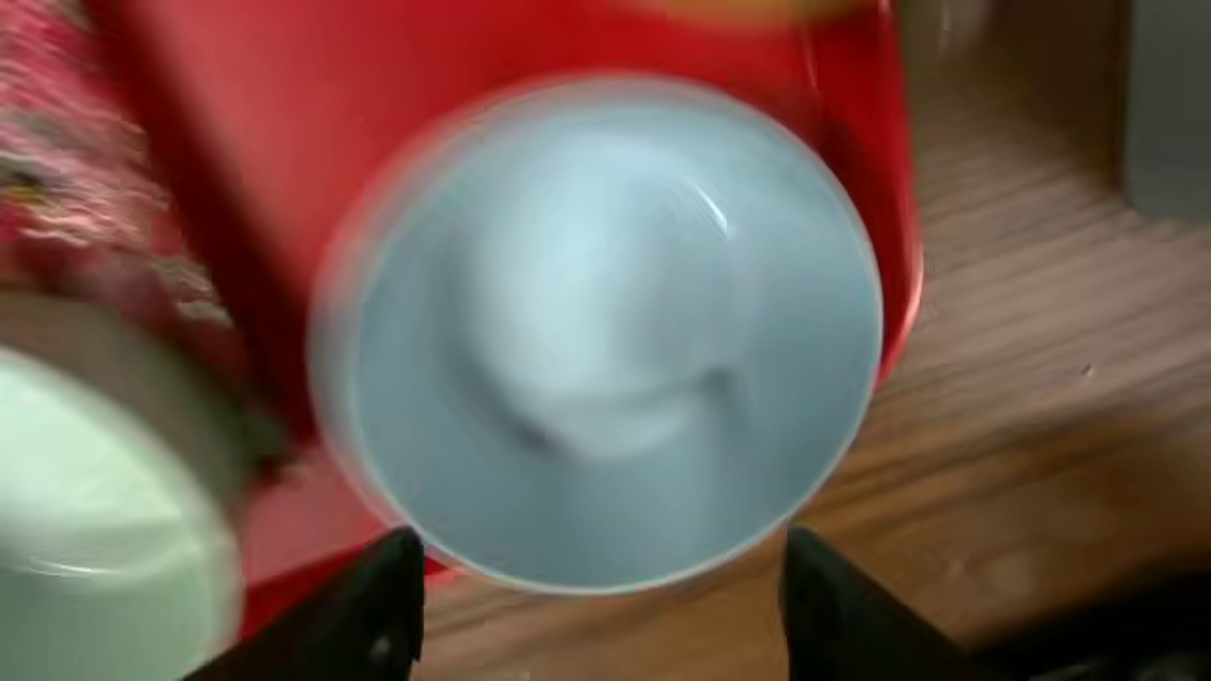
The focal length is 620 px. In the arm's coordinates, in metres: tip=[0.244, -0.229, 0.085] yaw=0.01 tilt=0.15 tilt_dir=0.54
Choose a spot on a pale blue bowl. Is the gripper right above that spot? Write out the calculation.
Pale blue bowl: at (596, 330)
Where the gripper would land: (563, 345)
Offset right in the image: about 0.009 m
Offset up in the image: about 0.005 m
Image right, in the arm's axes = (cos(yaw), sin(yaw)) = (cos(0.01), sin(0.01)) = (1.000, 0.010)
Image up, in the arm's axes = (-sin(yaw), cos(yaw)) = (-0.010, 1.000)
Move = offset right * image right + offset up * image up = 0.009 * (1.000, 0.010) + 0.005 * (-0.010, 1.000) = (0.009, 0.005) m
New position = tip + move = (0.244, -0.229) + (0.009, 0.005) = (0.253, -0.224) m
Distance to move = sqrt(0.009^2 + 0.005^2) = 0.010 m
Lined up (within 0.02 m)? 0.010 < 0.02, so yes
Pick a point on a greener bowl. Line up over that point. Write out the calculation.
Greener bowl: at (76, 494)
Where the gripper would land: (563, 345)
Offset right in the image: about -0.139 m
Offset up in the image: about -0.039 m
Image right, in the arm's axes = (cos(yaw), sin(yaw)) = (cos(0.01), sin(0.01)) = (1.000, 0.010)
Image up, in the arm's axes = (-sin(yaw), cos(yaw)) = (-0.010, 1.000)
Move = offset right * image right + offset up * image up = -0.139 * (1.000, 0.010) + (-0.039) * (-0.010, 1.000) = (-0.139, -0.040) m
New position = tip + move = (0.244, -0.229) + (-0.139, -0.040) = (0.105, -0.269) m
Distance to move = sqrt((-0.139)^2 + (-0.040)^2) = 0.145 m
Already lined up (within 0.02 m)? 0.145 >= 0.02, so no
